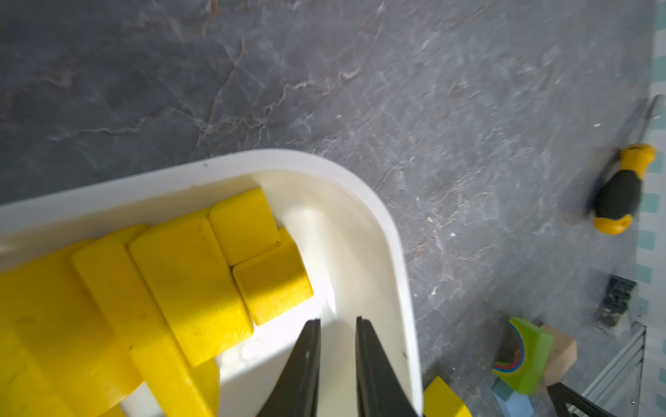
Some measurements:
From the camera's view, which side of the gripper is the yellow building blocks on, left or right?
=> left
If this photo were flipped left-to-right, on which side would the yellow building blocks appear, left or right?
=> right
